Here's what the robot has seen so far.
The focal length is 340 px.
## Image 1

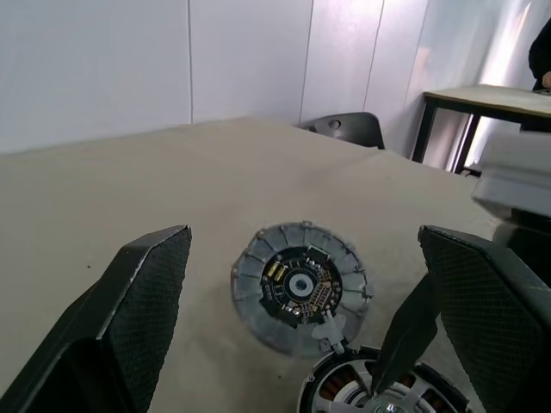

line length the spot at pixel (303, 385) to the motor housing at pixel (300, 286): 4.9 centimeters
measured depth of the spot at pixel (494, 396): 6.8 centimeters
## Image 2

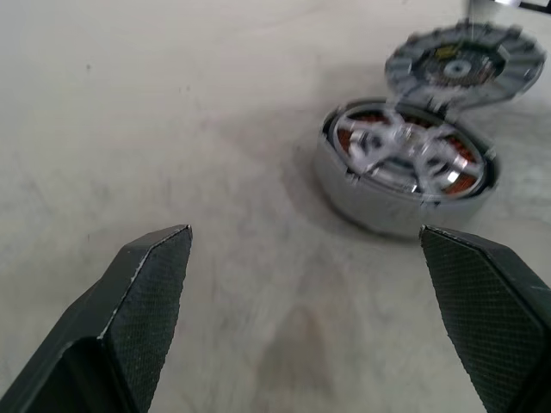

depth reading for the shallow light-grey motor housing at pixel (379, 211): 15.6 centimeters
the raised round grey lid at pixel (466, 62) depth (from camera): 21.7 centimeters
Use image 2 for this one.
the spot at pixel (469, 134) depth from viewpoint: 19.1 centimeters
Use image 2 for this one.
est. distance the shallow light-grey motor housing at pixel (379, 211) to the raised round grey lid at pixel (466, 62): 13.7 centimeters
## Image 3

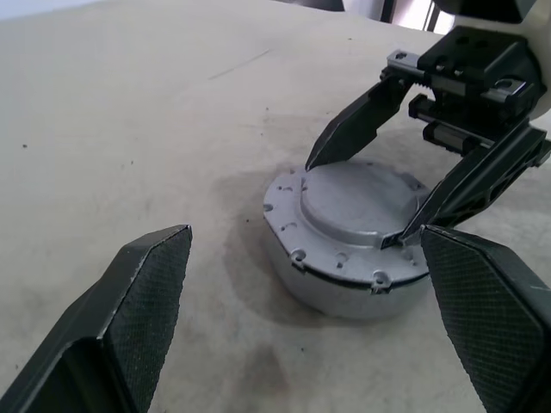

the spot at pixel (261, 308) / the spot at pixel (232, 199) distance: 7.9 centimeters
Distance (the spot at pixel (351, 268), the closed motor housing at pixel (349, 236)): 1.5 centimeters
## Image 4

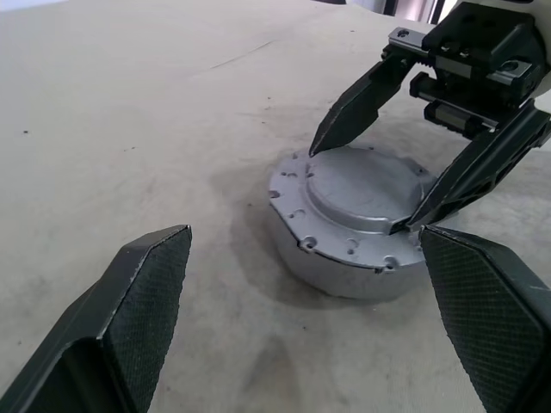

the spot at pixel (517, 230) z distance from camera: 19.7 centimeters
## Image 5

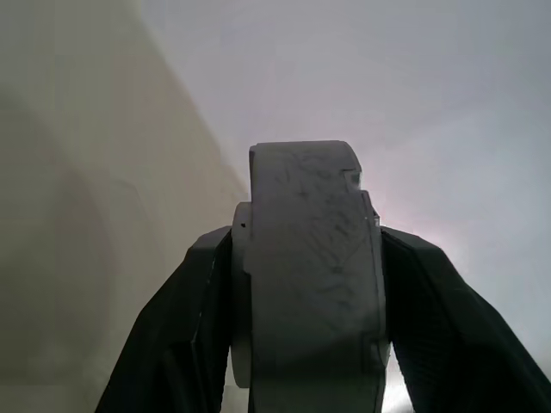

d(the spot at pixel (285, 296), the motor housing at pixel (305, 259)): 1.0 centimeters
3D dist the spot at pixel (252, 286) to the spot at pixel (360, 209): 3.3 centimeters
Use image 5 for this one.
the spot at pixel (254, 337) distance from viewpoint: 6.8 centimeters
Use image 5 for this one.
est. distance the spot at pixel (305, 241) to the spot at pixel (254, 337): 2.4 centimeters
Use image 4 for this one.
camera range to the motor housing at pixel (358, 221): 14.9 centimeters
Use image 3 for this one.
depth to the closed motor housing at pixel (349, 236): 14.7 centimeters
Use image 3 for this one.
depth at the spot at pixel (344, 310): 15.0 centimeters
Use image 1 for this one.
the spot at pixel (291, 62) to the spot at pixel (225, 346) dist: 79.5 centimeters
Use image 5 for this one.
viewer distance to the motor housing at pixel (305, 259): 7.6 centimeters
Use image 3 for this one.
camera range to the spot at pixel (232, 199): 21.5 centimeters
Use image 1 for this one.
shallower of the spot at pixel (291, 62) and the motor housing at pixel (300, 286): the motor housing at pixel (300, 286)
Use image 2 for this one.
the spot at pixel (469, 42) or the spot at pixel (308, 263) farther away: the spot at pixel (469, 42)
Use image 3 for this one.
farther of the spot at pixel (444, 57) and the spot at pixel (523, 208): the spot at pixel (523, 208)
